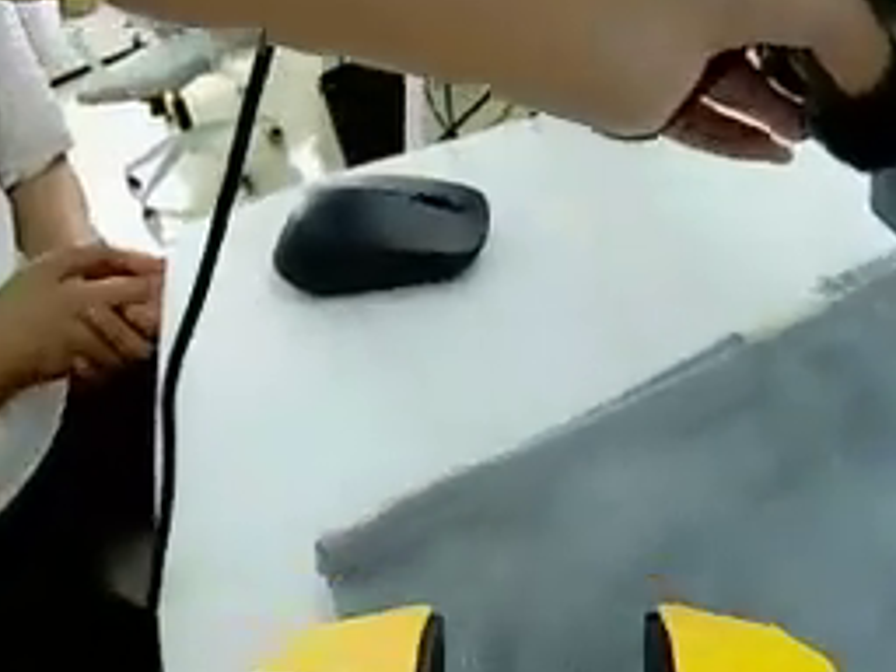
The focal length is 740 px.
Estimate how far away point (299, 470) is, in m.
0.244
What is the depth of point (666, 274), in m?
0.306
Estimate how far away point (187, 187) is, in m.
2.133
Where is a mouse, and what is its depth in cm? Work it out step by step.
Position in the image: (383, 229)
Endpoints: (281, 234), (488, 234)
Size in pixels = 488 - 281 = 207 px
True size: about 9.4 cm
Depth = focal length * true size / size in pixels = 740 * 9.4 / 207 = 33.6 cm
